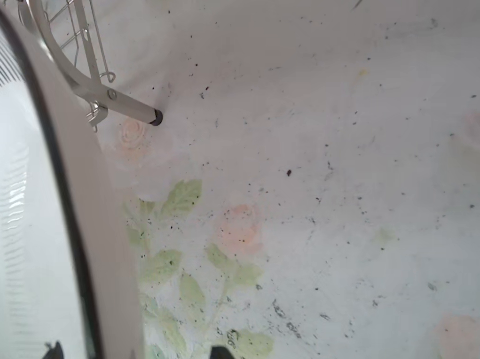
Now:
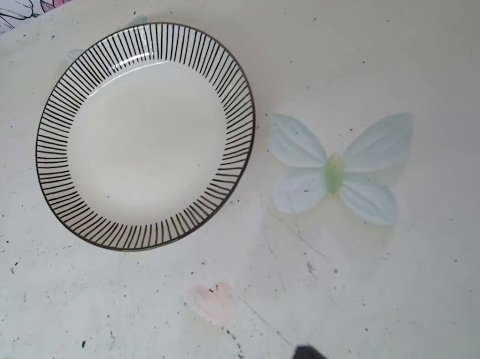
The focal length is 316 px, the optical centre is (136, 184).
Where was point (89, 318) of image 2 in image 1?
[298, 146]
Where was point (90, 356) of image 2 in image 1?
[297, 186]
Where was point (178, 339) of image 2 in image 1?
[432, 175]
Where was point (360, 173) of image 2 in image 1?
out of view
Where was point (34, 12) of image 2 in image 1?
out of view
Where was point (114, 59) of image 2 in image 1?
out of view
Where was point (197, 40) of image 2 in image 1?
out of view
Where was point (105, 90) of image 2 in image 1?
out of view
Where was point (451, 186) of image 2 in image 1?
out of view
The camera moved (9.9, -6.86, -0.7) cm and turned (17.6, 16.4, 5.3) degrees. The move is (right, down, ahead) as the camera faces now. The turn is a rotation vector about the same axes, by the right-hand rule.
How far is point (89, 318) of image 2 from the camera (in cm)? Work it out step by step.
Match in image 1: (298, 146)
Lens distortion: small, but non-square pixels can throw off triangulation
Depth ≈ 29.2 cm
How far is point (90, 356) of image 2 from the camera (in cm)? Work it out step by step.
Match in image 1: (297, 186)
Lens distortion: small, but non-square pixels can throw off triangulation
Depth ≈ 28.3 cm
